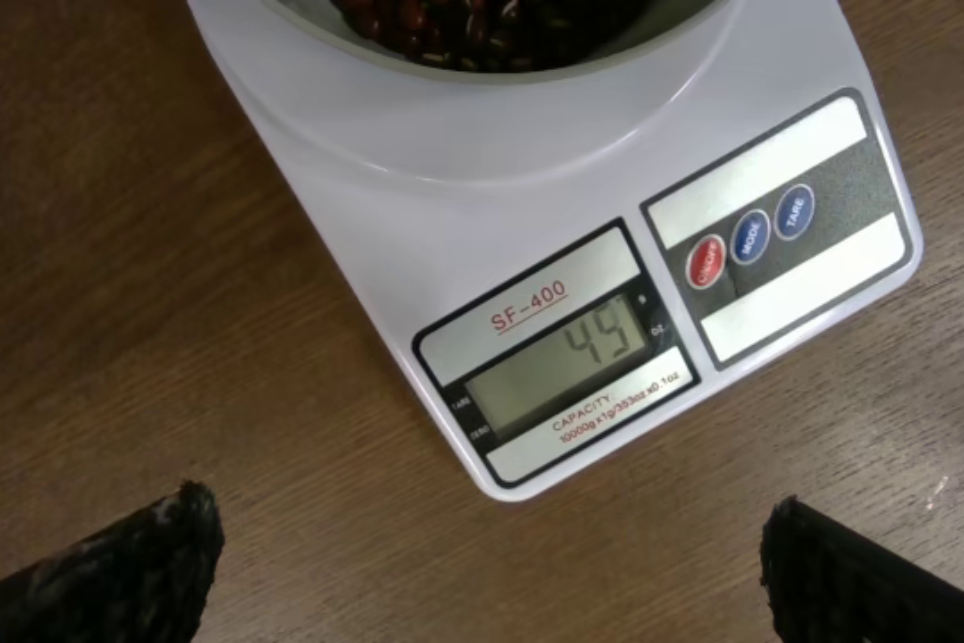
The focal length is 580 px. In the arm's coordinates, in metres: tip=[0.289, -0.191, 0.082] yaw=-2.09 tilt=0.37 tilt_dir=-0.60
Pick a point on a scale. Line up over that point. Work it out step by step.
Scale: at (573, 365)
Where the gripper would land: (490, 418)
Offset right in the picture: about 0.023 m
Offset up in the picture: about 0.016 m
Picture right, in the arm's axes = (cos(yaw), sin(yaw)) = (cos(-2.09), sin(-2.09)) = (-0.496, -0.868)
Picture up, in the arm's axes = (-sin(yaw), cos(yaw)) = (0.868, -0.496)
Move = offset right * picture right + offset up * picture up = 0.023 * (-0.496, -0.868) + 0.016 * (0.868, -0.496) = (0.002, -0.028) m
Goal = tip + move = (0.289, -0.191) + (0.002, -0.028) = (0.291, -0.219) m
Distance to move = sqrt(0.002^2 + (-0.028)^2) = 0.028 m
Already lined up (within 0.02 m)? 0.028 >= 0.02, so no
